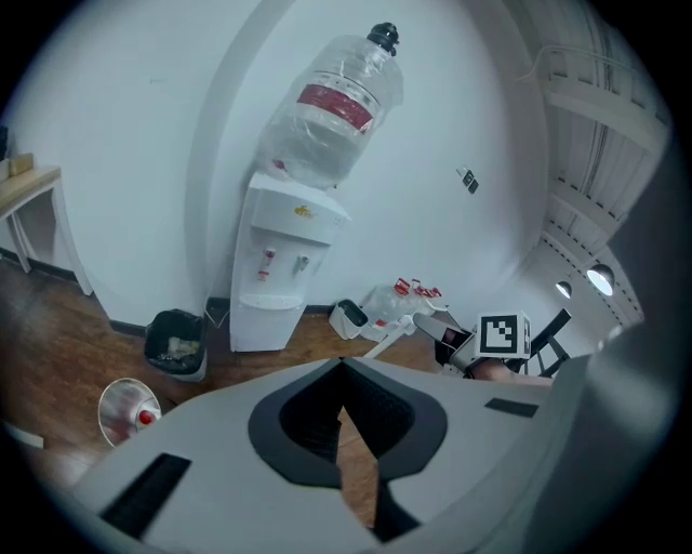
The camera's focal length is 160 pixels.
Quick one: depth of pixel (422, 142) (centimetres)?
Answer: The camera is 62.6 centimetres from pixel (422, 142).
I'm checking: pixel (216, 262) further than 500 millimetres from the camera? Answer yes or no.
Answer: yes
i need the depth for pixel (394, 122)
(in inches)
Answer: Estimated at 21.1 inches.
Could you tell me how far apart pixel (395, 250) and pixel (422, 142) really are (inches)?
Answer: About 25.7 inches, straight-line.
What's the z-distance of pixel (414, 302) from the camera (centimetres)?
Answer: 122.5 centimetres or so.
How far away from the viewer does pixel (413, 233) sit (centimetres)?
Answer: Around 100.7 centimetres.
